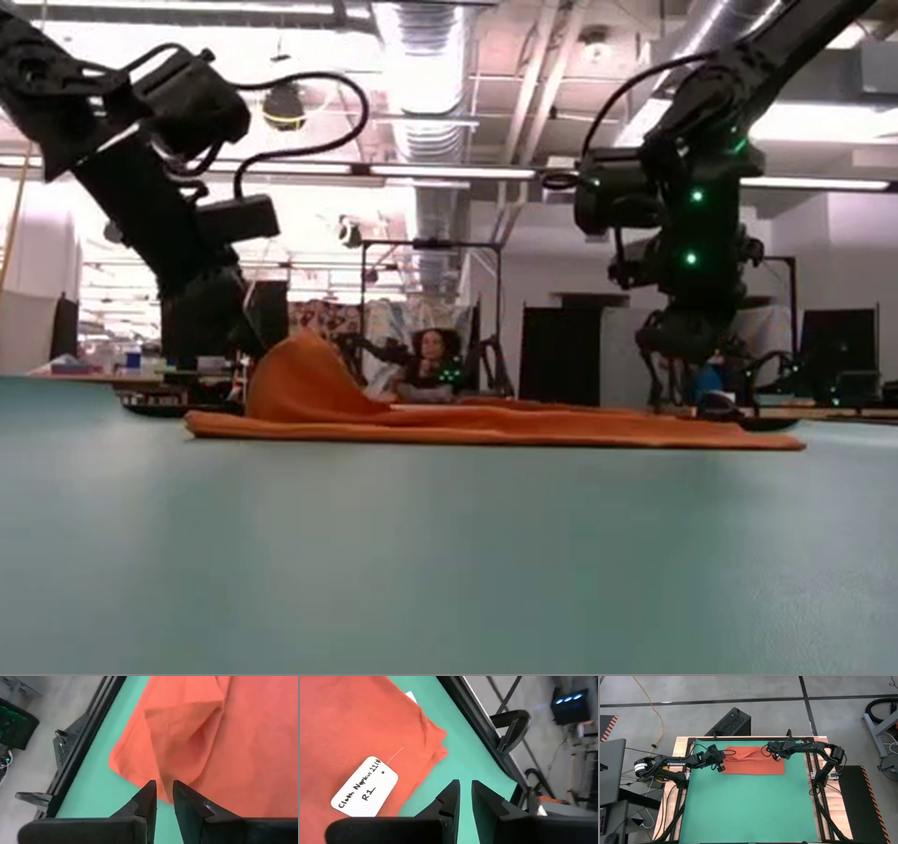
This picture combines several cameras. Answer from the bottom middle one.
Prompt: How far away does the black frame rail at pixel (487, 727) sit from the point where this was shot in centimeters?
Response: 23 centimeters.

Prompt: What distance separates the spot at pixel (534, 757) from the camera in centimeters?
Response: 239 centimeters.

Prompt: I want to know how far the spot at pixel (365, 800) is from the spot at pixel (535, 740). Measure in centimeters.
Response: 272 centimeters.

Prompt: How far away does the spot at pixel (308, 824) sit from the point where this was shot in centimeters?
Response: 12 centimeters.

